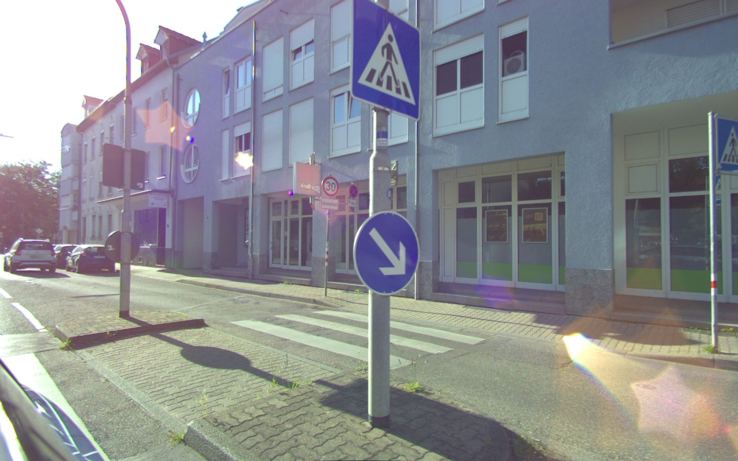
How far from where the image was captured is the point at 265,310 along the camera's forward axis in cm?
1302

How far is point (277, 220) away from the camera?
56.3ft

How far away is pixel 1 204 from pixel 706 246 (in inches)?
3777

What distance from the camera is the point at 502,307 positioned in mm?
10274

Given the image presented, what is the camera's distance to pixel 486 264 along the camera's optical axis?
10.7 m

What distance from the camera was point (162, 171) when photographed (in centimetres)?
2229

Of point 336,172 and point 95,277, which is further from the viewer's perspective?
point 95,277

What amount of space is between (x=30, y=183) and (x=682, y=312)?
95.7 m

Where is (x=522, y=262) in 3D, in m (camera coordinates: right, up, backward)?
(4.15, -0.86, -10.00)

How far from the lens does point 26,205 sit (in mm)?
71961

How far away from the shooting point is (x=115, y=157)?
28247mm

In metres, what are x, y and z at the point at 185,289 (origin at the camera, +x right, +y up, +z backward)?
(-9.74, -3.19, -20.99)

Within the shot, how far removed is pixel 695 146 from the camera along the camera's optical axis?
8041 millimetres

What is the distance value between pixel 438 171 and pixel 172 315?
10.1 meters

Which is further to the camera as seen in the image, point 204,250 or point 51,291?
point 51,291

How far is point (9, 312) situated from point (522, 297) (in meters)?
17.3

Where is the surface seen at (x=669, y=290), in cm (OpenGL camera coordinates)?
(657, -128, -823)

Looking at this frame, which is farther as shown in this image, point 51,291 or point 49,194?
point 49,194

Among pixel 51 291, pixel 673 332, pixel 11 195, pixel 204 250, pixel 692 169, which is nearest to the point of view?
pixel 673 332

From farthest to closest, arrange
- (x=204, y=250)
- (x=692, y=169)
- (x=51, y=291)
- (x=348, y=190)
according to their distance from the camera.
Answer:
1. (x=51, y=291)
2. (x=204, y=250)
3. (x=348, y=190)
4. (x=692, y=169)

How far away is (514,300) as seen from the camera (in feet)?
33.1

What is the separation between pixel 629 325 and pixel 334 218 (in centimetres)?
733

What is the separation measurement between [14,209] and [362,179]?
87859 millimetres
